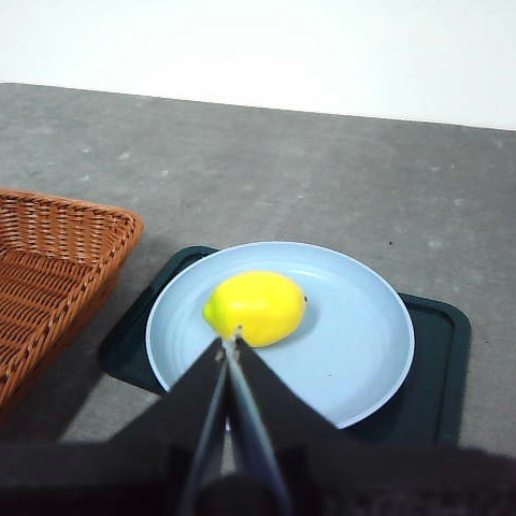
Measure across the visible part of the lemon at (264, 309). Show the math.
Actual size ≈ 6.8 cm
Endpoints: (212, 293), (300, 320)
Size in the image = √((300 - 212)² + (320 - 293)²) = 92 px
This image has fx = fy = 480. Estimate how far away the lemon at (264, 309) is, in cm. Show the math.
Distance = focal length × actual size / size in the image = 480 × 6.8 / 92 = 35.5 cm
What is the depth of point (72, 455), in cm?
5.6
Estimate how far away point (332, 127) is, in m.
0.683
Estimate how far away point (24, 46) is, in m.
0.869
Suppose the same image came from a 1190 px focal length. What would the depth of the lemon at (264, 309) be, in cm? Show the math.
Distance = focal length × actual size / size in the image = 1190 × 6.8 / 92 = 88.0 cm
